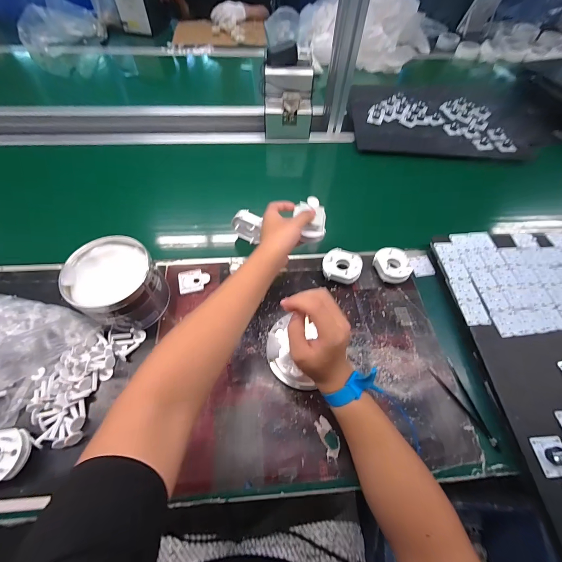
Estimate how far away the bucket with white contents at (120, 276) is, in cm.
46.2
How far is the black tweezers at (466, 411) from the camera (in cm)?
43.6
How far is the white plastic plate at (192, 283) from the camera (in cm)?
53.3
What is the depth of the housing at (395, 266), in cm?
54.5
